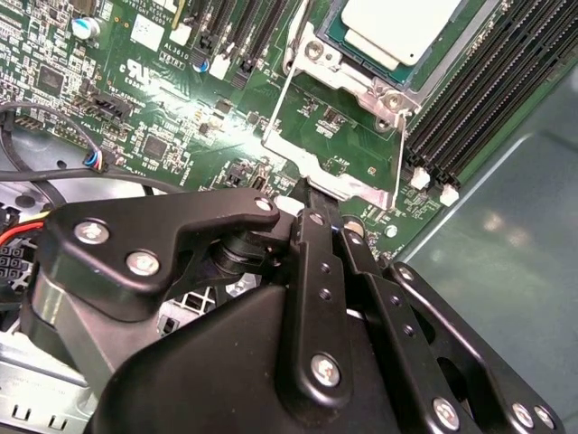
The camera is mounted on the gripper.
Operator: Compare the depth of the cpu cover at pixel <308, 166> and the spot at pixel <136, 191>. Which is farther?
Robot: the spot at pixel <136, 191>
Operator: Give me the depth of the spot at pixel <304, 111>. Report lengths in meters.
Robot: about 0.186 m
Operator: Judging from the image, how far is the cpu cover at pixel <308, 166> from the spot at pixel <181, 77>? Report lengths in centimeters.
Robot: about 8.0 cm
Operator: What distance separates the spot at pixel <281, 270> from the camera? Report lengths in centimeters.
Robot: about 10.8 cm
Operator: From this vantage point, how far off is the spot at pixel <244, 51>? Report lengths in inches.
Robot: about 6.6 in
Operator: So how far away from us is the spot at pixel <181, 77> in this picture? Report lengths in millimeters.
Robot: about 178 mm
